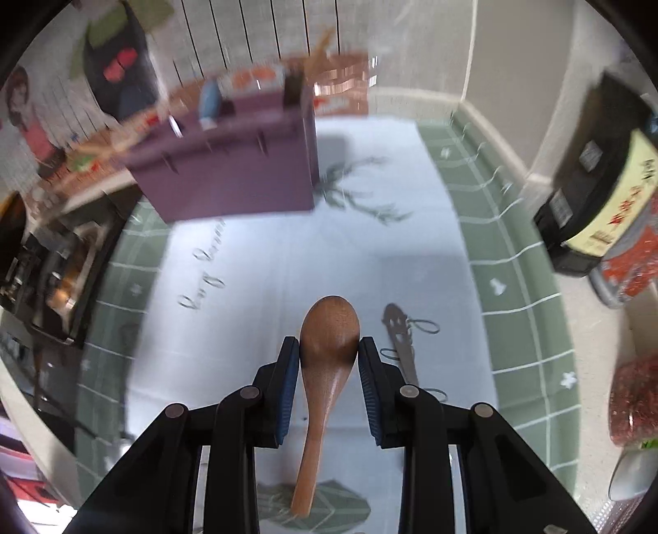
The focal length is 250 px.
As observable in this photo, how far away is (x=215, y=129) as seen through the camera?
0.148 m

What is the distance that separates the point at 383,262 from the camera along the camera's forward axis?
0.202 meters

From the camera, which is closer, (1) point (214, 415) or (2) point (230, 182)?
(1) point (214, 415)

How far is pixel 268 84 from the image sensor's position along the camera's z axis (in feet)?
0.917

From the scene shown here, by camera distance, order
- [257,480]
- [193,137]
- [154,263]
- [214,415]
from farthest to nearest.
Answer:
1. [154,263]
2. [193,137]
3. [257,480]
4. [214,415]

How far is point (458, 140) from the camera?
0.905ft

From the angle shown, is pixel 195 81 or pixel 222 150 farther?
pixel 195 81

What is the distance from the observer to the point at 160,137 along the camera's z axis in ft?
0.667

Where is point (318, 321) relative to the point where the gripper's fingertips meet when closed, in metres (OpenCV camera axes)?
(-0.006, -0.016, -0.008)

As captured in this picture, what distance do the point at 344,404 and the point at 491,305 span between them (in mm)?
139

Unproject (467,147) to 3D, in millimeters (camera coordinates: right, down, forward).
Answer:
(181, -171, 260)

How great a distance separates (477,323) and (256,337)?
16.8cm

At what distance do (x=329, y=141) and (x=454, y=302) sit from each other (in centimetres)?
25.3

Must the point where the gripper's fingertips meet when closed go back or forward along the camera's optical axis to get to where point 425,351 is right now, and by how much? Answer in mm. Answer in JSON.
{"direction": "forward", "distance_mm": 35}

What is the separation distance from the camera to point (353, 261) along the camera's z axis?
205 mm

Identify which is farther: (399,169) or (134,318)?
(399,169)

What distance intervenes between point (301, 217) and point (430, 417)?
8.03 inches

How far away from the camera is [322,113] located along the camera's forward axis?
315 millimetres

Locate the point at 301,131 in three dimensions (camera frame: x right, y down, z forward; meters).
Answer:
(-0.019, -0.108, 0.163)

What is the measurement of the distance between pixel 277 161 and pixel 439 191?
0.168m

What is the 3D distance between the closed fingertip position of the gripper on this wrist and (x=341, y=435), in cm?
6.5

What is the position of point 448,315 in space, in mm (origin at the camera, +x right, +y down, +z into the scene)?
(91, 28, 175)

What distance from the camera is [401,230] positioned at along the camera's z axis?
21.6 cm

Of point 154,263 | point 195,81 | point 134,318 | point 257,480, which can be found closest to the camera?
point 257,480

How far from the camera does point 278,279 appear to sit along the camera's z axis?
20.2 cm

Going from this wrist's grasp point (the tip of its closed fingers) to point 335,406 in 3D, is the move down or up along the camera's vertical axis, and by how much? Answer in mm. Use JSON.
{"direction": "down", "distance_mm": 47}

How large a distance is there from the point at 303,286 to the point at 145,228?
0.723 ft
